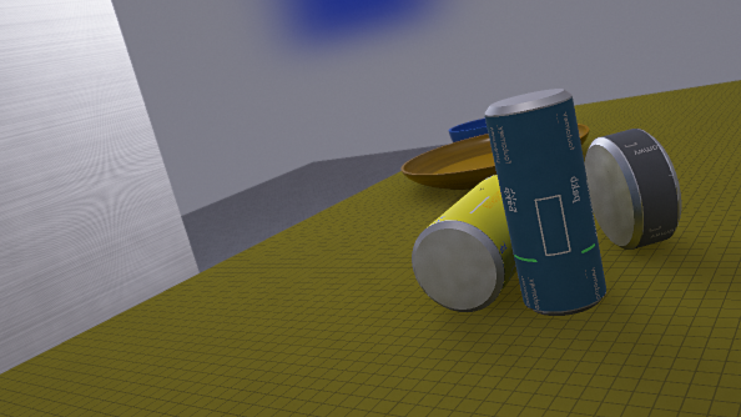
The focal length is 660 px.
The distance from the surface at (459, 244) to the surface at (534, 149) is 8 centimetres.
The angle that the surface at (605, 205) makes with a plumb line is 0°.
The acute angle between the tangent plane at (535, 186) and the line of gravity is 0°.
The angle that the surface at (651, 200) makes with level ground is 88°.
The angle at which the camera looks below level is 13°.
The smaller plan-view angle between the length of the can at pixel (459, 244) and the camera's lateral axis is 61°.
